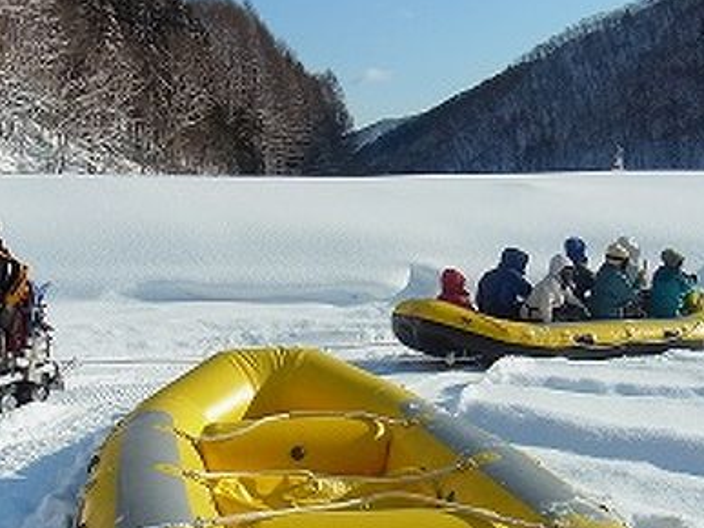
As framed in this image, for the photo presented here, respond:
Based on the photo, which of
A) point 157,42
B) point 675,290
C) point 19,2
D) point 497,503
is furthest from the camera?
point 157,42

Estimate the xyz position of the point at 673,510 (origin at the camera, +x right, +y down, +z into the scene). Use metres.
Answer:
(1.35, 1.03, 4.75)

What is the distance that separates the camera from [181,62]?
48223 millimetres

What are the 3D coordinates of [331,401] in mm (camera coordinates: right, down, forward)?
(-98, 671, 5526)

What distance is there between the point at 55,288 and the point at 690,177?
1193cm

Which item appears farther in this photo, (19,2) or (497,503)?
(19,2)

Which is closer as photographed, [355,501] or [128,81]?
[355,501]

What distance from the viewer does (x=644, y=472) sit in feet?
17.5

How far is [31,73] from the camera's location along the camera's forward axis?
34.3 m

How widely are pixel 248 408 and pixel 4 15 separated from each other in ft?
99.6

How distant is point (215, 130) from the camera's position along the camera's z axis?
167 ft

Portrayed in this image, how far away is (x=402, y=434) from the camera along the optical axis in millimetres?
4855

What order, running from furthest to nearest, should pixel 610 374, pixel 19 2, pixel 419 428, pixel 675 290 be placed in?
pixel 19 2 → pixel 675 290 → pixel 610 374 → pixel 419 428

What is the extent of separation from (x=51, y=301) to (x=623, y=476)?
9.70 metres

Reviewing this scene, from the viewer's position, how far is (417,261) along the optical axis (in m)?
15.3

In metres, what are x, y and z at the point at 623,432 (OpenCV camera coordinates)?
(1.41, 0.88, 5.92)

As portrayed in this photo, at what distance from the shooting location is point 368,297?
559 inches

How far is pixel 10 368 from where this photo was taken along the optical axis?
746 cm

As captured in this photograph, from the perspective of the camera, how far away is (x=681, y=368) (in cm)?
886

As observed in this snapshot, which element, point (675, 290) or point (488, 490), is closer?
point (488, 490)

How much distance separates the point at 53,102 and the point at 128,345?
2568 cm

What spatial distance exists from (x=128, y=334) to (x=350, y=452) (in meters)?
7.01

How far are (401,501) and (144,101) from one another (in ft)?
139
